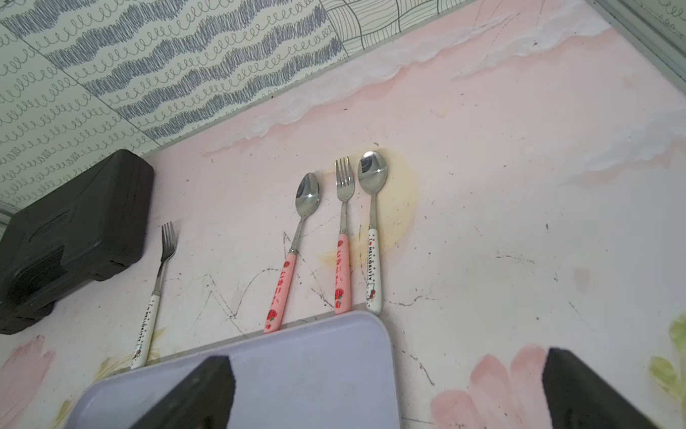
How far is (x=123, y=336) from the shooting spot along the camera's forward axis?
47.8cm

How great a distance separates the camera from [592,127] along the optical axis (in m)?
0.31

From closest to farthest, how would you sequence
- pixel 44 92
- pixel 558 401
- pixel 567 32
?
pixel 558 401 < pixel 567 32 < pixel 44 92

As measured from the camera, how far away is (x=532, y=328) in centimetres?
26.3

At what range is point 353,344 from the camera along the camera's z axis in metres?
0.33

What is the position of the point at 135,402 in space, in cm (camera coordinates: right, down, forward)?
(-21.8, 18.4, 41.6)

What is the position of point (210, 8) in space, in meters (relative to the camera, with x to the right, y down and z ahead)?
(-0.194, -0.288, 0.505)

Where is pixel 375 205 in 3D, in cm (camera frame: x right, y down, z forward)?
(3.9, -1.2, 38.5)

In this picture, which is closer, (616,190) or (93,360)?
(616,190)

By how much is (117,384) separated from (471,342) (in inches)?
15.67

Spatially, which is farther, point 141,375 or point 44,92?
point 44,92

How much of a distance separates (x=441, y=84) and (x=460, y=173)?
0.458 feet

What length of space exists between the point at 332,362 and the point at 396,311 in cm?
7.2

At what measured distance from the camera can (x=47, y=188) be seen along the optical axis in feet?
2.57

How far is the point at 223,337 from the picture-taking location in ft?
1.33

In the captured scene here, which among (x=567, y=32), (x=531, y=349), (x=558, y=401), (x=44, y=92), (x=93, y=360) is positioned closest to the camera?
(x=558, y=401)

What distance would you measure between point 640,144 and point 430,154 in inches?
7.99

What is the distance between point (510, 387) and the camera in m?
0.26

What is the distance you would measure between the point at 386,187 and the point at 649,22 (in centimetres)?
39.4

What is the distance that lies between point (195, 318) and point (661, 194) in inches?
19.36

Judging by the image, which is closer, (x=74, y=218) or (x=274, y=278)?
(x=274, y=278)

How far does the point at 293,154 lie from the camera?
0.50 metres

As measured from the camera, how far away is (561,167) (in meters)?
0.30
